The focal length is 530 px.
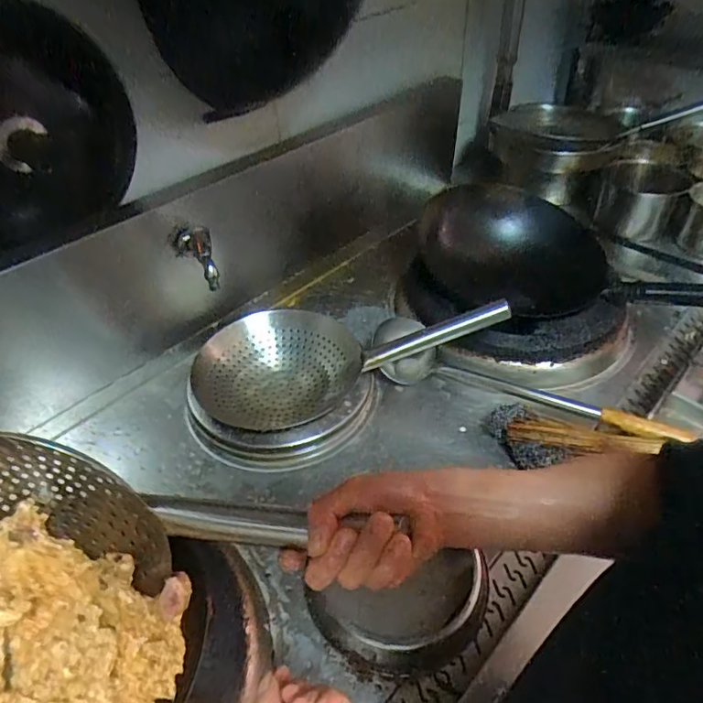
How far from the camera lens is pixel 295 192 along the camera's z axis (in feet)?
3.50

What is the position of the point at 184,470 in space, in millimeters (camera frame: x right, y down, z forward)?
(-249, 176, 789)

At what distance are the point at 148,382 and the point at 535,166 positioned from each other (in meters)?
0.87

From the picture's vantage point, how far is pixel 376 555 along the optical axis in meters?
0.35

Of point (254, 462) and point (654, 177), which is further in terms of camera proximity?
point (654, 177)

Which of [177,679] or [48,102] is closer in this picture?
[177,679]

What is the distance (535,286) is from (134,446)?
89.9 centimetres

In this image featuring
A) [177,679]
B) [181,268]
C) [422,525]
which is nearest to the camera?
[422,525]

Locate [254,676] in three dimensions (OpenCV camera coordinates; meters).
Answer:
(-0.100, 0.338, 0.551)

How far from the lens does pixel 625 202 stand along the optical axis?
1.12m

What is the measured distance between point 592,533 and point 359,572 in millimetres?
174

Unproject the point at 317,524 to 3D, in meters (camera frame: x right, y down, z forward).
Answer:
(-0.023, 0.117, 0.360)

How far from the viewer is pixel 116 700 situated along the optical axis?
0.46m

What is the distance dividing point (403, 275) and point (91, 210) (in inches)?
24.11

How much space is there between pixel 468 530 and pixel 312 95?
0.67m

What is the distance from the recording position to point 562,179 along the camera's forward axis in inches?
47.61

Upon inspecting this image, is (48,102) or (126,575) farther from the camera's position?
(48,102)

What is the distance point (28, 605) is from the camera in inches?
18.87

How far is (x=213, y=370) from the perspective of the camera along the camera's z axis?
0.88 metres

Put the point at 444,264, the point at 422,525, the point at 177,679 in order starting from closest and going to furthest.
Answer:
the point at 422,525 → the point at 177,679 → the point at 444,264

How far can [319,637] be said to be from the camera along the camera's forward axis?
611 millimetres

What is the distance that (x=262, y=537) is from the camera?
393mm

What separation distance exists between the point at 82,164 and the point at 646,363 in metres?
0.92
